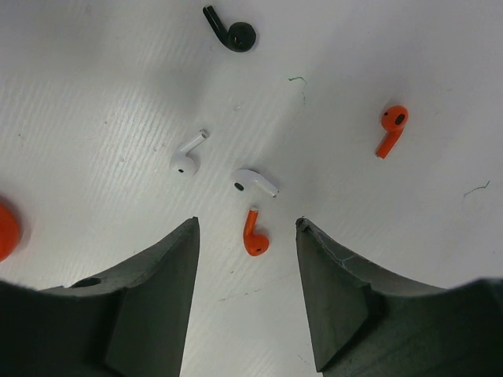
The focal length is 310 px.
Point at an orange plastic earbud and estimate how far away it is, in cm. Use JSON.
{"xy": [395, 117], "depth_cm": 17.1}
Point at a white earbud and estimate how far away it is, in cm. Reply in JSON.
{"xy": [244, 177], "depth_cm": 19.1}
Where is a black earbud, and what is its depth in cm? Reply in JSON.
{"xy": [240, 38], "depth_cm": 16.6}
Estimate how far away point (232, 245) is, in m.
0.214
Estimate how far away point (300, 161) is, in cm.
19.4
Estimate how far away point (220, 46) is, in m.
0.175
